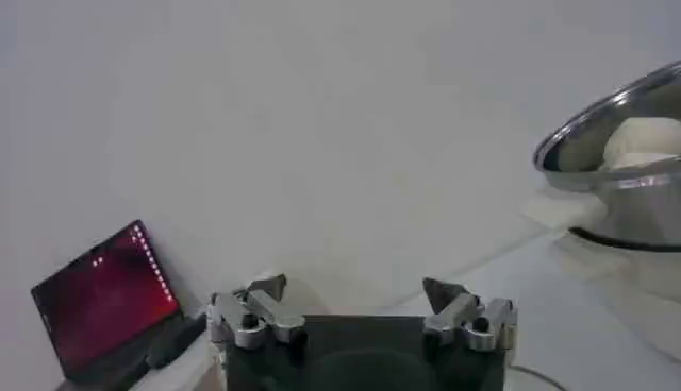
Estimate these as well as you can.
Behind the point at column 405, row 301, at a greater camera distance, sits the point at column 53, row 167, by 4.7 inches.
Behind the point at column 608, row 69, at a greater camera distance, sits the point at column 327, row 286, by 7.8 inches.
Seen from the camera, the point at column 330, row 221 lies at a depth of 29.8 inches.
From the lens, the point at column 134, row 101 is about 31.1 inches away.
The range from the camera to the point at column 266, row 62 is 28.1 inches.
